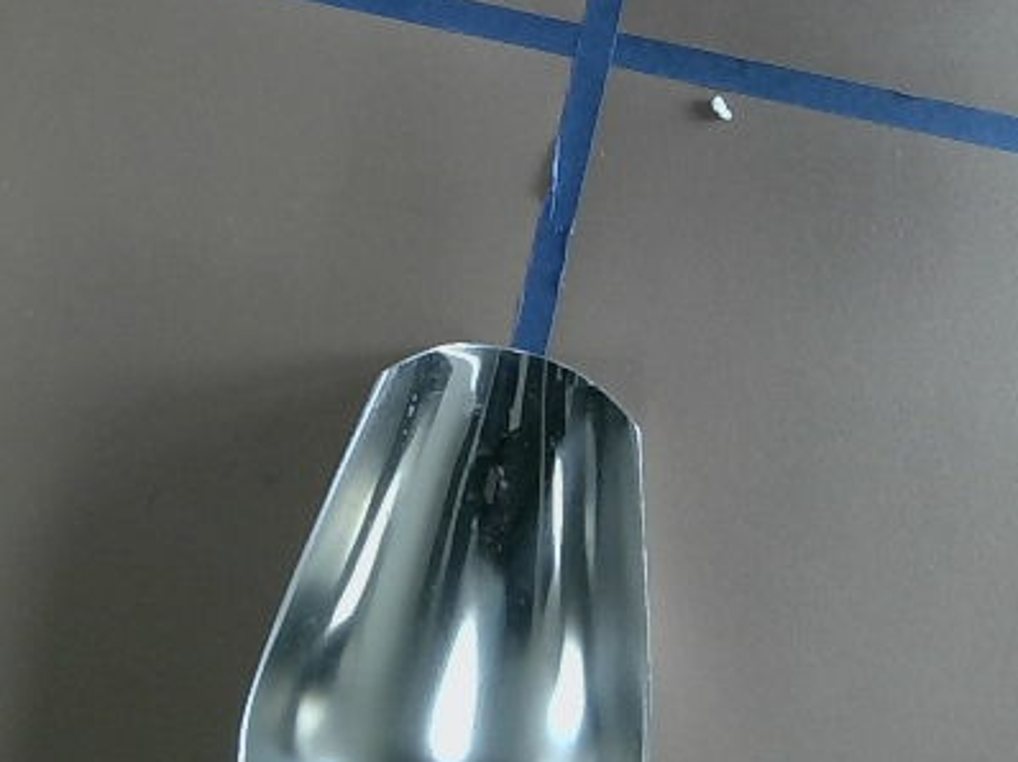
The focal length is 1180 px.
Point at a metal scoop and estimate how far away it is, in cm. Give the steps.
Pixel: (443, 717)
Endpoints: (282, 608), (645, 608)
Size in the image = 645 - 282 = 363 px
True size ≈ 9.3 cm
Distance = focal length · true size / size in the image = 1180 · 9.3 / 363 = 30.2 cm
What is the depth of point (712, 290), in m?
0.33
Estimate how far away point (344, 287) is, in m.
0.33
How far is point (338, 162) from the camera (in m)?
0.33
